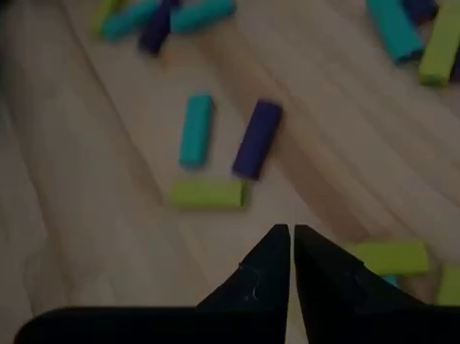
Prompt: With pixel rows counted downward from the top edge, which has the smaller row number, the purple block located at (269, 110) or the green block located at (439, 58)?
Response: the green block

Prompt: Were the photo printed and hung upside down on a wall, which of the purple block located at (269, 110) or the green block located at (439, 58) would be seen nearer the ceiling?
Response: the purple block

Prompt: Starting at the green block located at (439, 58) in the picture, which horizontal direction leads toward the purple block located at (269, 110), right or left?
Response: left

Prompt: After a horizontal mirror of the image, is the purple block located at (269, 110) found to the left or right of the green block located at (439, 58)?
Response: right

